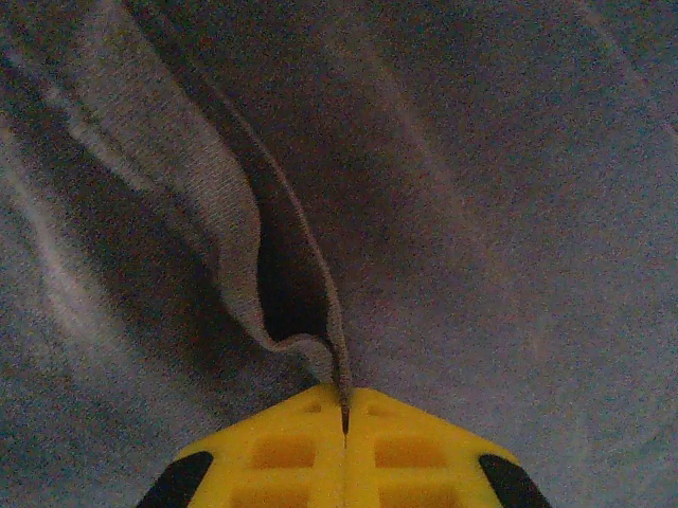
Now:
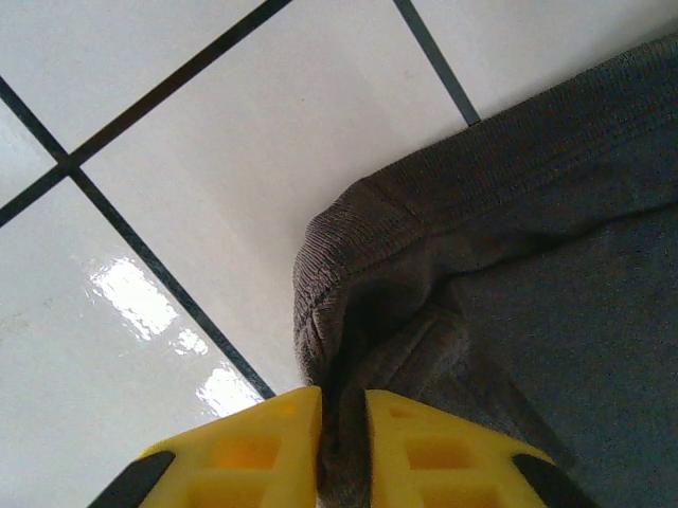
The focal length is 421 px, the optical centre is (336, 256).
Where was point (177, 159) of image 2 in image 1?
out of view
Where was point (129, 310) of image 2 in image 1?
out of view
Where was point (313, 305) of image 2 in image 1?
moved
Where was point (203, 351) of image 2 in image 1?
out of view
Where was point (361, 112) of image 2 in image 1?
out of view
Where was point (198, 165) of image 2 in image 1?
out of view
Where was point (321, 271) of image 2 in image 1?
moved
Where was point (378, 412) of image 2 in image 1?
on the gripper
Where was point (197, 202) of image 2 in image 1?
out of view
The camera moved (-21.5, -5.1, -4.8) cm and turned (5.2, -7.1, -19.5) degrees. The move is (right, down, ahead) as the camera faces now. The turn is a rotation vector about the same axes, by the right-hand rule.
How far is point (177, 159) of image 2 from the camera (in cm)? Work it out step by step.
Match in image 1: out of view, so can't triangulate
Depth ≈ 11.7 cm
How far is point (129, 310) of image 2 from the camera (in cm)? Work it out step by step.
Match in image 1: out of view, so can't triangulate
Depth ≈ 12.7 cm
